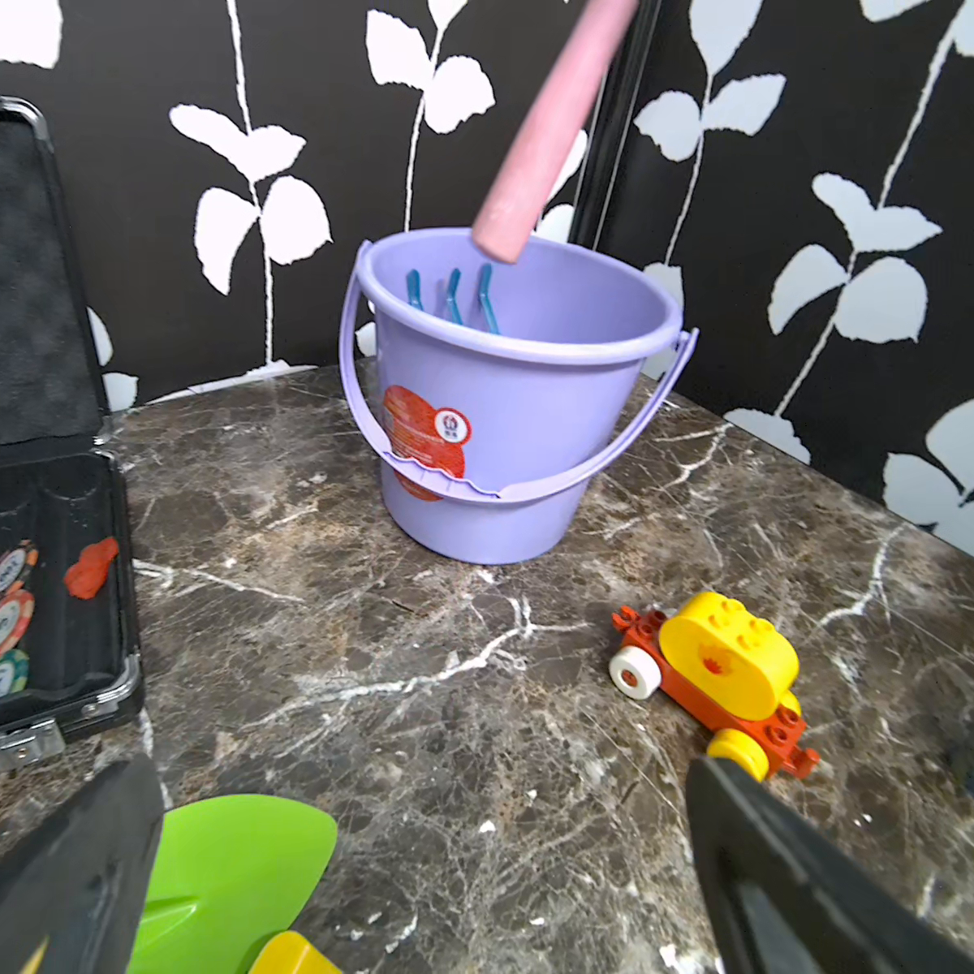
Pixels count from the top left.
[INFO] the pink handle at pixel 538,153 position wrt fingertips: Right by 5.1 cm, up by 9.6 cm, forward by 20.3 cm.
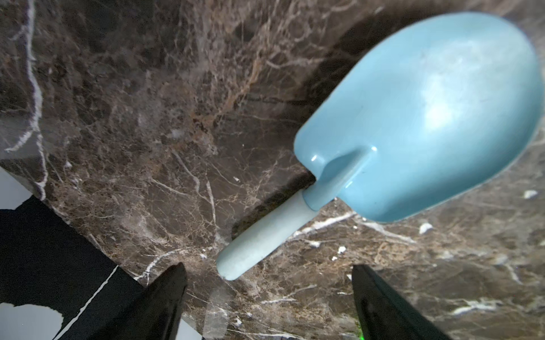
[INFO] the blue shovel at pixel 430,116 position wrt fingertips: Right by 6.8 cm, up by 6.9 cm, forward by 1.8 cm.
